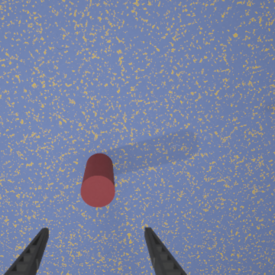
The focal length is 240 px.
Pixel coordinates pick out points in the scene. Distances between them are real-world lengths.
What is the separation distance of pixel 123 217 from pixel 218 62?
242mm

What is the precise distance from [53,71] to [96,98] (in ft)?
0.202

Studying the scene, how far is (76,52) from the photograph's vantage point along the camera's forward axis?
0.285 meters

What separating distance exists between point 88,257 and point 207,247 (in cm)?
17.7

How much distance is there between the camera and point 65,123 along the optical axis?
0.994 ft

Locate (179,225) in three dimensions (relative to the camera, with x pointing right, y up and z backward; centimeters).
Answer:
(5.9, -12.8, -35.9)

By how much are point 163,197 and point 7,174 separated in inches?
8.57

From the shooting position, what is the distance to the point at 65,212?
0.332 meters

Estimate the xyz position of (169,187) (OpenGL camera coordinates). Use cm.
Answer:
(4.2, -7.0, -34.3)

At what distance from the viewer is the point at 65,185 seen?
32.3cm

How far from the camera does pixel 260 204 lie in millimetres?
367

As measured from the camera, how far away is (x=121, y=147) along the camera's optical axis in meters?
0.320

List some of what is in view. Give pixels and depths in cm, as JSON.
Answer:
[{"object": "cylinder", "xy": [98, 181], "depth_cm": 24.5}]

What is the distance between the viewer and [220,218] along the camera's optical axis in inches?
14.36

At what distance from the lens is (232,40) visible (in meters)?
0.307
